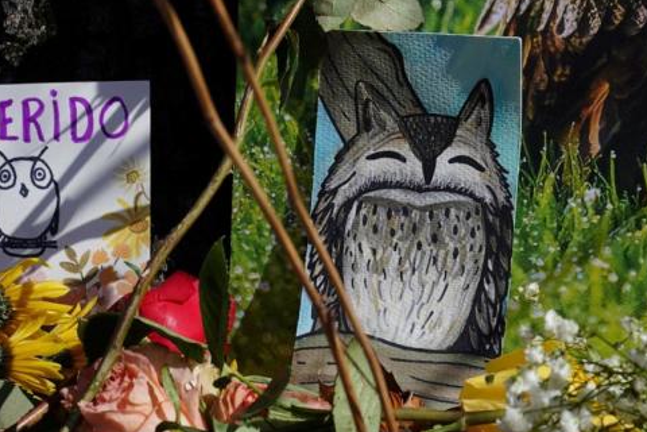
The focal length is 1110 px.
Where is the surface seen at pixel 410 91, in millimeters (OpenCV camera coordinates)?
(65, -93, 836)

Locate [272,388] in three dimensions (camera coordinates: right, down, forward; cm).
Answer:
(-3, 10, 64)

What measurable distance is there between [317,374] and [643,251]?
26 centimetres

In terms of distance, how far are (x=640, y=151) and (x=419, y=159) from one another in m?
0.16

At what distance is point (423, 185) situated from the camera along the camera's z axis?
836mm

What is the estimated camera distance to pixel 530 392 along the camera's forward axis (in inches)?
20.4

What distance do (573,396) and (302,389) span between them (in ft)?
0.79

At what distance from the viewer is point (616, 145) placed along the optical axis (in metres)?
0.80

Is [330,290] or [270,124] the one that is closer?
[270,124]

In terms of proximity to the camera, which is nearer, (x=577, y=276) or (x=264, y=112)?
(x=264, y=112)

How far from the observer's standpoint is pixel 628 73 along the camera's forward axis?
796 mm

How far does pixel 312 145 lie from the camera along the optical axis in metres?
0.86

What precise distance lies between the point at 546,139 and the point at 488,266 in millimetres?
103

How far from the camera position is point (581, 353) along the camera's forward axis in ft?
1.92

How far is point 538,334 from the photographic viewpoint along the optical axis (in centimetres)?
59

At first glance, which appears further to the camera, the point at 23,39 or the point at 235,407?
the point at 23,39

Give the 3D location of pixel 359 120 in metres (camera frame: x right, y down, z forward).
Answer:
(0.03, -0.07, 0.85)

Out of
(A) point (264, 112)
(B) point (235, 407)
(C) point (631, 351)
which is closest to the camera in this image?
(A) point (264, 112)

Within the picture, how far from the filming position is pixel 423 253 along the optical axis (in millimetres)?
831

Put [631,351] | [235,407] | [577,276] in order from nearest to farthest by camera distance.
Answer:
[631,351] → [235,407] → [577,276]

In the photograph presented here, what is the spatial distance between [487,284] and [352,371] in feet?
0.59

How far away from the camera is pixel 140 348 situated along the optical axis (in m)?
0.71

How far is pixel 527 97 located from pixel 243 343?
0.29 metres
